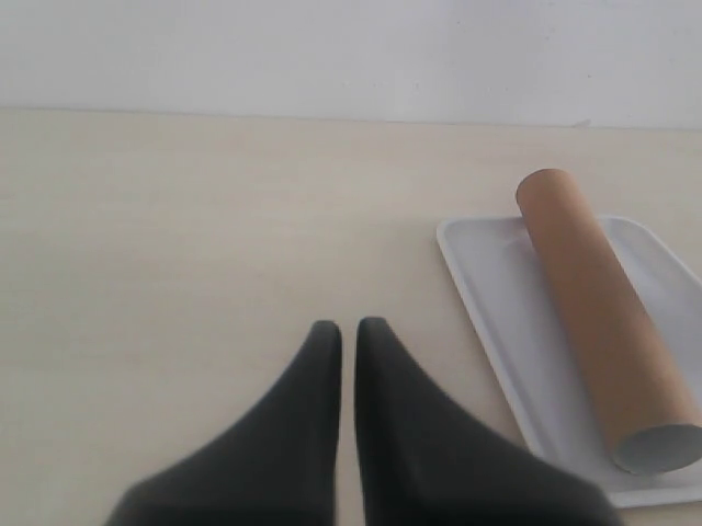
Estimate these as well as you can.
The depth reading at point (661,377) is 29.3 cm.
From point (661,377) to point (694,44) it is 53.1 cm.
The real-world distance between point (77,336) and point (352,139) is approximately 37.8 cm.
